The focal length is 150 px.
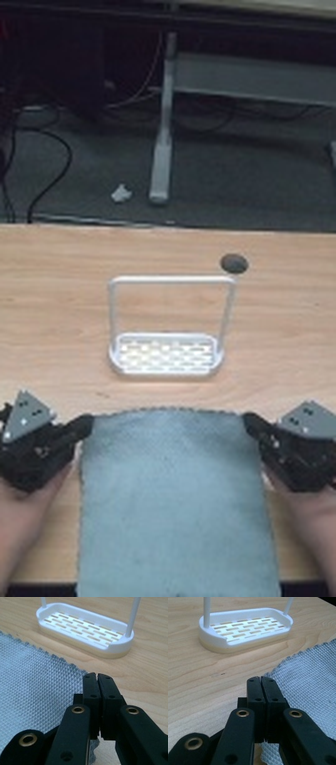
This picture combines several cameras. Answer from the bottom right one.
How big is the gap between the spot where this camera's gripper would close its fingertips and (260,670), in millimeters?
91

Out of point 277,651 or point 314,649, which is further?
point 277,651

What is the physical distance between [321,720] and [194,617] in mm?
249

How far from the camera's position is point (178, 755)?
0.050m

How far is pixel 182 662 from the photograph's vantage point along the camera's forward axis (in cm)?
18.0

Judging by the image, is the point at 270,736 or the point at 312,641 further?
the point at 312,641

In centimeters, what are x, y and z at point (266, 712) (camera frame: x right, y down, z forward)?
(0.8, 1.7, 8.2)

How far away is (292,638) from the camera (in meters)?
0.279

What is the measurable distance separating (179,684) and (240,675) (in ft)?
0.229

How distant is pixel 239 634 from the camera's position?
226mm

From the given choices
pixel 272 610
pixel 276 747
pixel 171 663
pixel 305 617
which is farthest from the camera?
pixel 305 617

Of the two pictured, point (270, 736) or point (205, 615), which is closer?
point (270, 736)

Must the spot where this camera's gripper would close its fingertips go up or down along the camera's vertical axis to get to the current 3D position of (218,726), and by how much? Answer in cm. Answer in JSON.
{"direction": "down", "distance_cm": 3.4}

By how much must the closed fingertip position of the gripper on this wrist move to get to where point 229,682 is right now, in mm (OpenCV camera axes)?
(-30, -6, 62)

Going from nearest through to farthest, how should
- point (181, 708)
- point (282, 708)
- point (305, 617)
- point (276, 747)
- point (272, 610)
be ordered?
1. point (282, 708)
2. point (276, 747)
3. point (181, 708)
4. point (272, 610)
5. point (305, 617)

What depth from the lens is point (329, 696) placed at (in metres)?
0.187

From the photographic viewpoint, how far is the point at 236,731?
60 millimetres

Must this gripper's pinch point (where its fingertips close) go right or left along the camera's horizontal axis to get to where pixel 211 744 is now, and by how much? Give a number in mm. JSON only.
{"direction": "left", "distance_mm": 20}

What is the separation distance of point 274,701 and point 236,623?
0.661 ft

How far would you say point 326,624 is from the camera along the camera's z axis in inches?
14.13

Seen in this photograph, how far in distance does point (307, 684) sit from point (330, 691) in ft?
0.114

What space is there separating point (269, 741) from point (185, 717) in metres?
0.088

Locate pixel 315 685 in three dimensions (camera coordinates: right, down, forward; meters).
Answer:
(0.075, 0.005, 0.185)

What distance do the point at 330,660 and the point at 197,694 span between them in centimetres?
16.9

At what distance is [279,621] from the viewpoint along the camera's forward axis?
0.930ft

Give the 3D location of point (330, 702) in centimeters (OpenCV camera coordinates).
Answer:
(9.3, 2.5, 18.3)

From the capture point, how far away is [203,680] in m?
0.169
